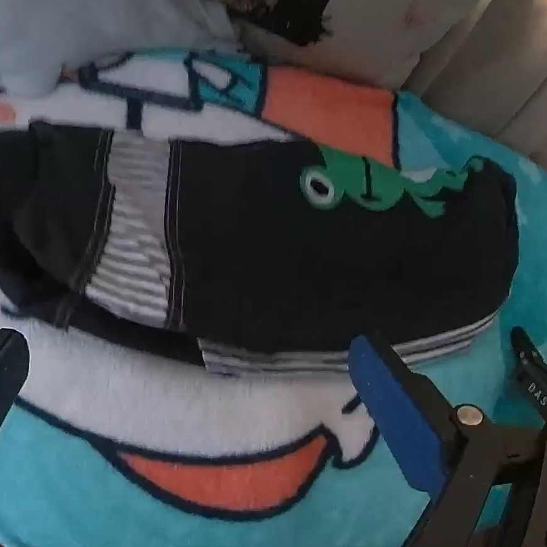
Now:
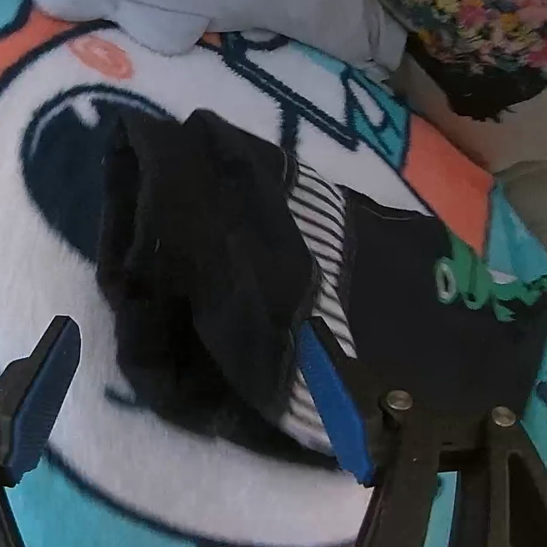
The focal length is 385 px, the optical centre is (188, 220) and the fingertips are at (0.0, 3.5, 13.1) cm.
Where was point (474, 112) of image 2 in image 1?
[310, 36]
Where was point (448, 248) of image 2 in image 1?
[320, 159]
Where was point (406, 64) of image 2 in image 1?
[244, 29]
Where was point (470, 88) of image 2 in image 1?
[284, 17]
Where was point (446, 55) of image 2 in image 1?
[245, 3]
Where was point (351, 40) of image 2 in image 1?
[181, 32]
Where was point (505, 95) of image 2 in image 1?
[315, 8]
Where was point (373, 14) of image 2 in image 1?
[191, 4]
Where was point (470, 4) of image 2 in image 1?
out of view
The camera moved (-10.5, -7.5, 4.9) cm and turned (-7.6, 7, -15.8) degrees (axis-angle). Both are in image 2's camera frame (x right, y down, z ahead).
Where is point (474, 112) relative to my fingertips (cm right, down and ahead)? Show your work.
In image 1: (310, 36)
Lens distortion: too large to triangulate
Depth ≈ 21.8 cm
Right of the camera ≈ 21.1 cm
Down from the camera ≈ -8.0 cm
From the fingertips = (right, down, depth) - fingertips = (21.1, -8.0, 21.8) - (0.0, 3.5, 13.1) = (21.1, -11.5, 8.7) cm
If I closed now, would that point be between the fingertips? no
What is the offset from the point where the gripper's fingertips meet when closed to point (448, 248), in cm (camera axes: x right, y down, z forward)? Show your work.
In image 1: (320, 159)
Lens distortion: too large to triangulate
Depth ≈ 22.0 cm
Right of the camera ≈ 17.8 cm
Down from the camera ≈ 1.9 cm
From the fingertips = (right, down, depth) - fingertips = (17.8, 1.9, 22.0) - (0.0, 3.5, 13.1) = (17.8, -1.6, 8.9) cm
If I closed now, would that point be between the fingertips? no
